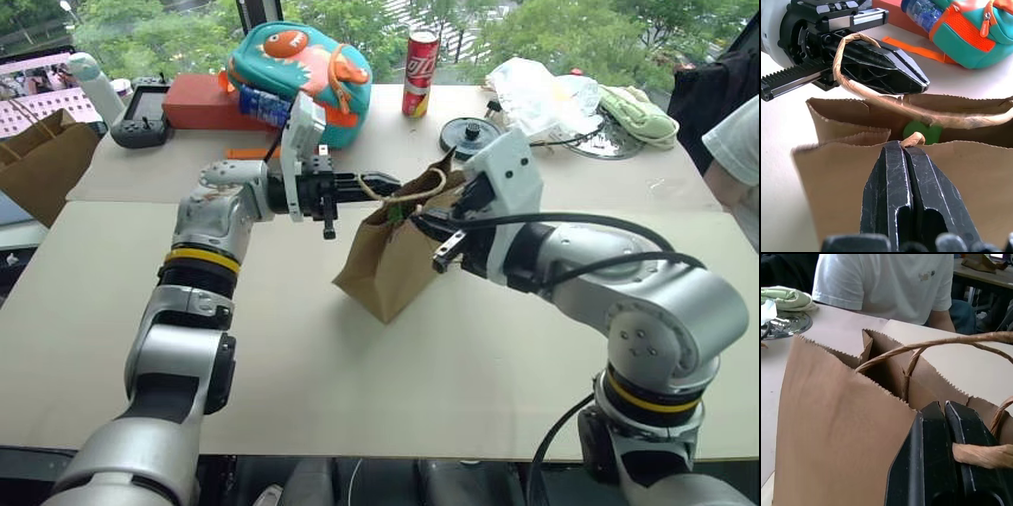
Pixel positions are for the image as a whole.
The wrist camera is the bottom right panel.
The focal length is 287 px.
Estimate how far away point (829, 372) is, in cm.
14.0
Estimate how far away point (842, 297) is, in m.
0.773
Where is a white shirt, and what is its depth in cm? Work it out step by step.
Position in the image: (884, 266)
Edge pixels: (817, 265), (952, 275)
Apparent size = sqrt((952 - 817)^2 + (275 - 265)^2) = 135 px
Real size: about 39.5 cm
Distance from the camera = focal length * real size / apparent size = 287 * 39.5 / 135 = 84.0 cm
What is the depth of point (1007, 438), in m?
0.110
